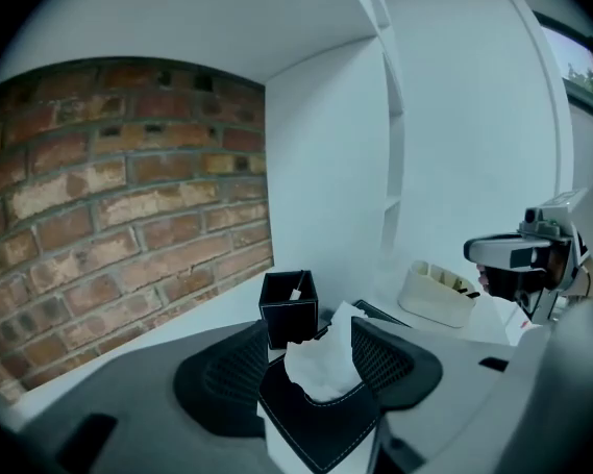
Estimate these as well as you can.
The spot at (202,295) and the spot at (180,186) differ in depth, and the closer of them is the spot at (180,186).
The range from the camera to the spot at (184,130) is twenty-two centimetres.
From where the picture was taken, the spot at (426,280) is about twenty-seven centimetres away.
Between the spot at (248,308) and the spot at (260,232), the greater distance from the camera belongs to the spot at (260,232).
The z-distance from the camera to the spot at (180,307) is twenty-eight centimetres.
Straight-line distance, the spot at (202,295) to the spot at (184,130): thirty-three centimetres.
